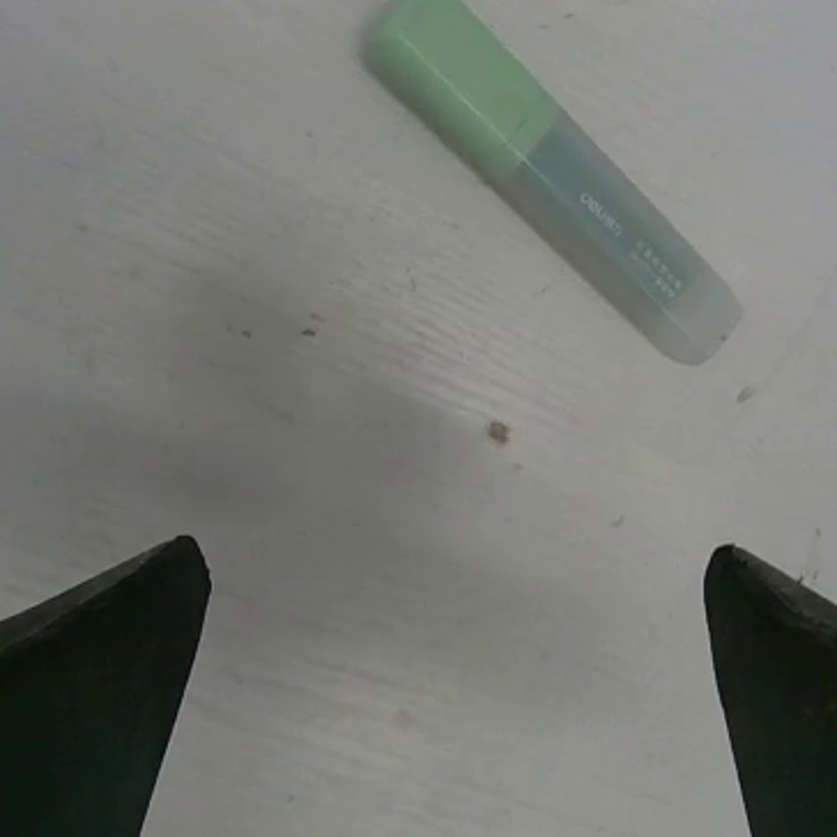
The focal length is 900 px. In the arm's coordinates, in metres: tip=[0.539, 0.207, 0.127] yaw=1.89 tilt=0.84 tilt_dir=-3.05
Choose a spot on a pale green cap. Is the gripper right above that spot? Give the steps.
Pale green cap: at (444, 56)
Where the gripper would land: (382, 499)
Offset right in the image ≈ 0.012 m
Offset up in the image ≈ 0.107 m
Image right, in the arm's axes = (cos(yaw), sin(yaw)) = (cos(1.89), sin(1.89)) = (-0.314, 0.949)
Image up, in the arm's axes = (-sin(yaw), cos(yaw)) = (-0.949, -0.314)
Move = offset right × image right + offset up × image up = 0.012 × (-0.314, 0.949) + 0.107 × (-0.949, -0.314) = (-0.105, -0.022) m
Goal = tip + move = (0.539, 0.207) + (-0.105, -0.022) = (0.434, 0.185) m
Length of the move = √((-0.105)² + (-0.022)²) = 0.107 m
Lined up (within 0.02 m)? 0.107 ≥ 0.02, so no
